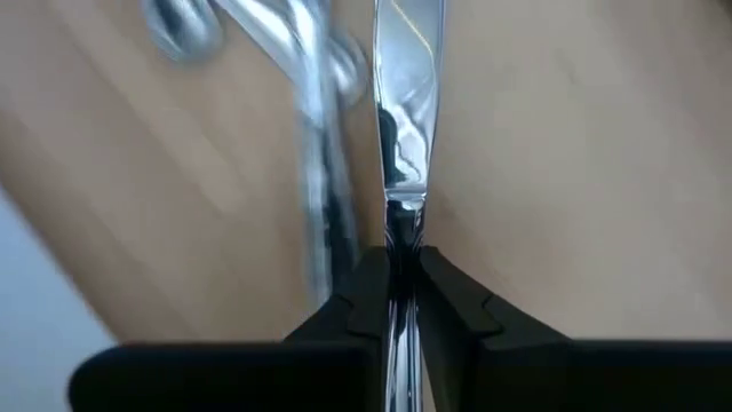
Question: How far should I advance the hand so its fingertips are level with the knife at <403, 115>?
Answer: 1.7 cm.

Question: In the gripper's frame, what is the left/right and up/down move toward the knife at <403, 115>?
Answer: Right by 0.1 cm, up by 4.2 cm.

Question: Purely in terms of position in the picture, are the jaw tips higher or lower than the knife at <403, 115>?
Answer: Lower.

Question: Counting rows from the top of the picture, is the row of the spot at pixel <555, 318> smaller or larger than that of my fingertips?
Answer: Larger.

